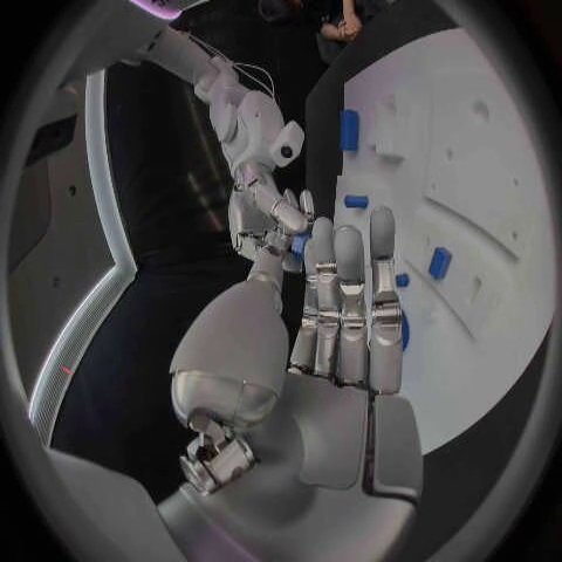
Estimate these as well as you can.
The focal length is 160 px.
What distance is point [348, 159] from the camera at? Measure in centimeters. about 27.7 cm
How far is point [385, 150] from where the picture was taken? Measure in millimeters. about 147 mm
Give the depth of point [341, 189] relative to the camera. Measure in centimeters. about 30.9 cm
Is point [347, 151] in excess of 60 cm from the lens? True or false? false
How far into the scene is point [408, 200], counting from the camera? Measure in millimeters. about 151 mm
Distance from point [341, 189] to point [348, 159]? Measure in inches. about 2.1 in
